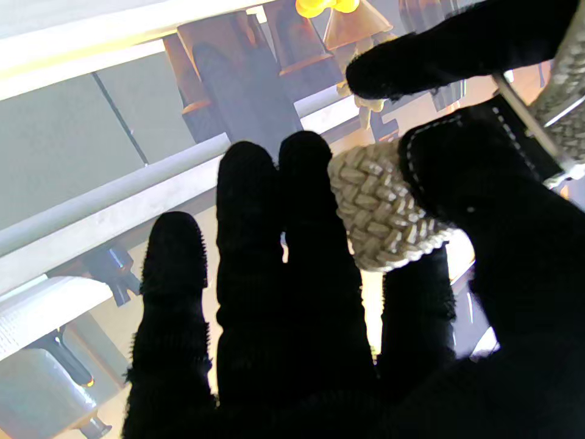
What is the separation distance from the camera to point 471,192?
7.3 cm

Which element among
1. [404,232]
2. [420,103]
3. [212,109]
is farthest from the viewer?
[420,103]

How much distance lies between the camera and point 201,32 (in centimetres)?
33.0

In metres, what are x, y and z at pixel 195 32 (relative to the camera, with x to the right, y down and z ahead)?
(-0.093, -0.180, 0.328)

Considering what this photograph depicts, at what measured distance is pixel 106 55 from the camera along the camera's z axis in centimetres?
29.7

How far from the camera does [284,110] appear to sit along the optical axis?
383 mm

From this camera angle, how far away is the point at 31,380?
308mm

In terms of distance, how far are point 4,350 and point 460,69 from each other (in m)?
0.39

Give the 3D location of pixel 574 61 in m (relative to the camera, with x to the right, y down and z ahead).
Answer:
(0.075, -0.042, 0.081)

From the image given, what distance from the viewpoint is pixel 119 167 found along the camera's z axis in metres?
0.32

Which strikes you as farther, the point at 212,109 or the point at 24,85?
the point at 212,109

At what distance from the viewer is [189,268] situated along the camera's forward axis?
0.12 metres

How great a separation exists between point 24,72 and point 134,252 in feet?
0.55

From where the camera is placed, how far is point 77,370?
323mm

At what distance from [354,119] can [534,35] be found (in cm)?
36.0

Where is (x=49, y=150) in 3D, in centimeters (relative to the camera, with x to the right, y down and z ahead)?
(-19.9, -5.7, 29.0)

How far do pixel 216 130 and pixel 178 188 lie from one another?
0.230 ft

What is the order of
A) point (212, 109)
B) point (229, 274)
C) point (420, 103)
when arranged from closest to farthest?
point (229, 274) < point (212, 109) < point (420, 103)

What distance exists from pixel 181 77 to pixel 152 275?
0.872 ft

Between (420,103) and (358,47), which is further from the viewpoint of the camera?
(420,103)

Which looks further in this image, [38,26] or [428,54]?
[38,26]

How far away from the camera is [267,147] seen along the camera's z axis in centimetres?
37.9

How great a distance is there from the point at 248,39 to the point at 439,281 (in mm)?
334
